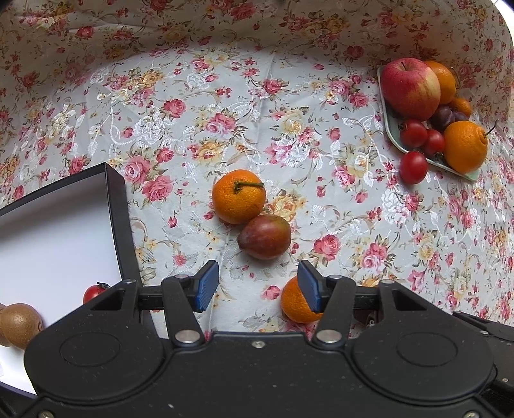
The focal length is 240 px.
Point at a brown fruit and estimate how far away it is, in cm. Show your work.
Position in the image: (265, 237)
Opposite edges: (253, 256), (279, 216)
Size in pixels = √((279 - 253)² + (256 - 216)²) = 48 px
Actual size ≈ 3.6 cm
Distance from the camera = focal length · actual size / size in pixels = 240 · 3.6 / 48 = 18.0 cm
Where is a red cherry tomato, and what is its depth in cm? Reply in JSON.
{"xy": [413, 164], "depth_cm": 20.6}
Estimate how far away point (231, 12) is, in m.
0.206
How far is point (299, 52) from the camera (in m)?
0.253
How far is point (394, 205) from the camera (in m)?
0.218
